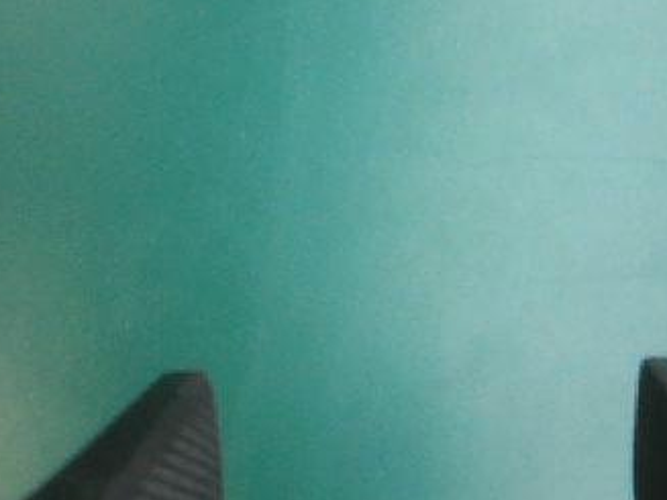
Operator: Which is further into the scene, the spot at (427, 341) or the spot at (109, 466)?
a: the spot at (109, 466) b: the spot at (427, 341)
Robot: b
Operator: Is the spot at (231, 343) in excess of 4.4 inches from the lens?
a: Yes b: No
Robot: a
Operator: Camera-to-spot at (362, 60) range?
a: 10 inches b: 5 inches
Robot: a
Operator: Report the depth value at the spot at (202, 90).
a: 10 inches b: 5 inches c: 2 inches
Robot: a
